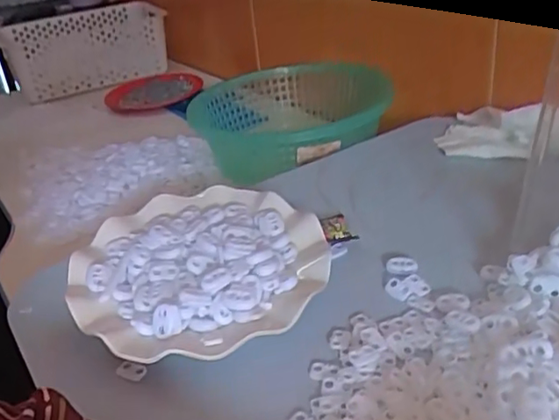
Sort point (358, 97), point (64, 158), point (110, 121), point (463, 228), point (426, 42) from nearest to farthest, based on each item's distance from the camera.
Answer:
1. point (463, 228)
2. point (358, 97)
3. point (64, 158)
4. point (110, 121)
5. point (426, 42)

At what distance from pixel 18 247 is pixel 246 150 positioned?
0.871ft

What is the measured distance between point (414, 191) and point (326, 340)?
20.4 cm

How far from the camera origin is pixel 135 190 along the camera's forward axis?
2.227 feet

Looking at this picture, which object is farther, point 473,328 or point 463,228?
point 463,228

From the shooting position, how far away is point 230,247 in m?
0.416

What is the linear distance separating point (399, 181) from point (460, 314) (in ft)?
0.626

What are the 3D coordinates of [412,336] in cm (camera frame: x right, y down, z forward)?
(8.3, 7.9, 36.9)

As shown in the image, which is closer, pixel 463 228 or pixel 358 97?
pixel 463 228

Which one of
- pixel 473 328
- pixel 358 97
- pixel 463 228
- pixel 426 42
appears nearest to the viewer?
pixel 473 328

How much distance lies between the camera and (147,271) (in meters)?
0.412

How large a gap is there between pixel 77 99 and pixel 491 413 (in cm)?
91.4

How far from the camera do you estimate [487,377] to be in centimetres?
32.4

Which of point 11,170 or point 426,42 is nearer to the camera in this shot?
point 11,170

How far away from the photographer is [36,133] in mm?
880

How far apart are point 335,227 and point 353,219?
48mm

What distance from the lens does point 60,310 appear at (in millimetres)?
415

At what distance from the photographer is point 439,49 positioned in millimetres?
1244

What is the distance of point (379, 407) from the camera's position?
0.321 metres

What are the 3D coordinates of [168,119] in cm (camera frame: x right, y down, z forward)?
(-17.7, -14.5, 94.4)

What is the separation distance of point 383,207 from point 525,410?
23.6cm

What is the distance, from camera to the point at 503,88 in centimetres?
59.7

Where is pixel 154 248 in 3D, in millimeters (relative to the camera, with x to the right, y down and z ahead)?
(-91, 28, 428)
